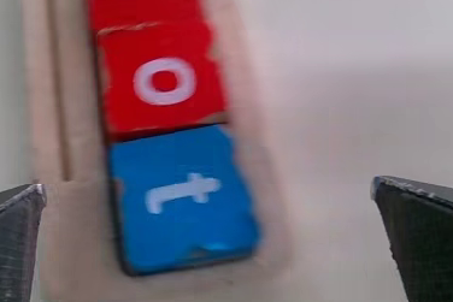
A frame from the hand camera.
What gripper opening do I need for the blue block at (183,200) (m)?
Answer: 0.030 meters.
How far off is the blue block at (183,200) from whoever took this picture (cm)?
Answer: 11.3 centimeters.
